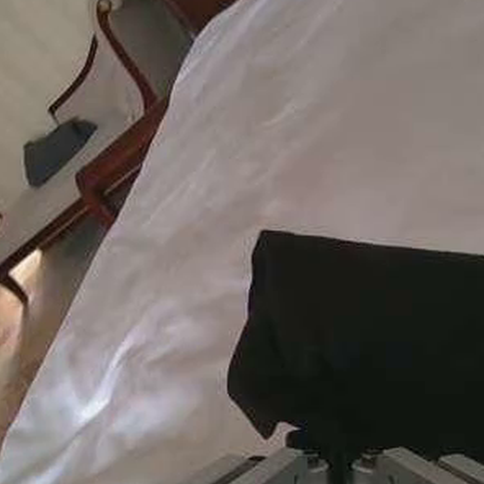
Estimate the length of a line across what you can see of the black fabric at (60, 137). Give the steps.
Real size ≈ 43.9 cm
Opposite edges: (26, 173), (79, 119)
Apparent size = √((79 − 26)² + (173 − 119)²) = 76 px
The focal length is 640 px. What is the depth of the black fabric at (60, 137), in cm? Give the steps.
Distance from the camera = focal length × real size / apparent size = 640 × 43.9 / 76 = 369.7 cm
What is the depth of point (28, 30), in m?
3.44
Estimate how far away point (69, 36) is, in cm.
344.5
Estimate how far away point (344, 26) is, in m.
0.80
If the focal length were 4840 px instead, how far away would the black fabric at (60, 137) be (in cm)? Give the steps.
Distance from the camera = focal length × real size / apparent size = 4840 × 43.9 / 76 = 2795.7 cm
